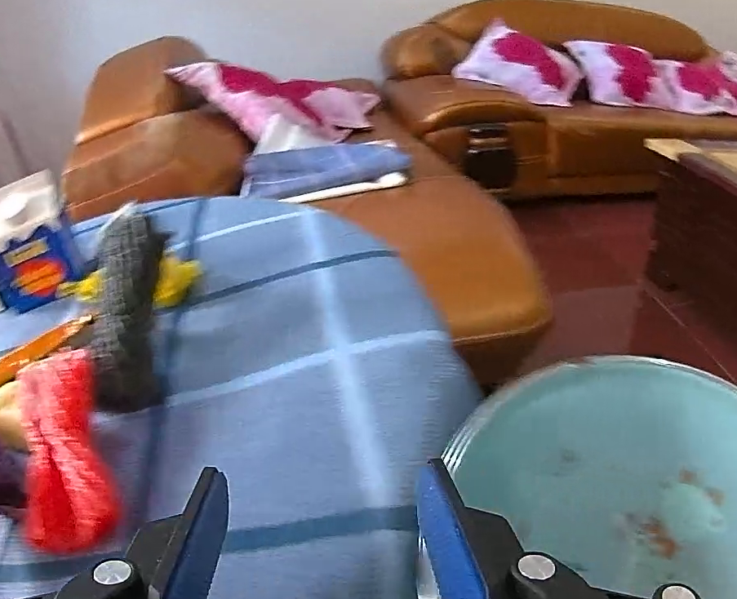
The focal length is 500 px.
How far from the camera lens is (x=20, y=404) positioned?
0.213 metres

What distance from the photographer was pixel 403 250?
2.942 feet

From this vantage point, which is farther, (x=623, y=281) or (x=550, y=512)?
(x=623, y=281)

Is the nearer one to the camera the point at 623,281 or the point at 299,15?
the point at 623,281

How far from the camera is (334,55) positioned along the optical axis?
238.1cm

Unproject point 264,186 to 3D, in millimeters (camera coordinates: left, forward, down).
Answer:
(232, 1122, -262)

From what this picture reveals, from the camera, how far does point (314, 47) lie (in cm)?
234.7

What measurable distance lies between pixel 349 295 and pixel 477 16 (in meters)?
2.350

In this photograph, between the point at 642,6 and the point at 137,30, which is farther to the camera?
the point at 642,6

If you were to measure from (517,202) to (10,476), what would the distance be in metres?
2.016

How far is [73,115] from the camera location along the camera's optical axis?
2.210m

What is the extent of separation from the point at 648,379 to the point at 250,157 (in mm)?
1125

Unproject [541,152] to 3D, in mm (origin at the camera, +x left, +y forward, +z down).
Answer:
(-660, 1784, -564)

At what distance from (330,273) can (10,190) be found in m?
0.300

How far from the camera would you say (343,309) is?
306 millimetres

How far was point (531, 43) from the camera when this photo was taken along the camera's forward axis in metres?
2.009

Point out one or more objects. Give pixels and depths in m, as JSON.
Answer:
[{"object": "light-blue basin", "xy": [690, 492], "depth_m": 0.266}]

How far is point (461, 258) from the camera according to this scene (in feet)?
2.896
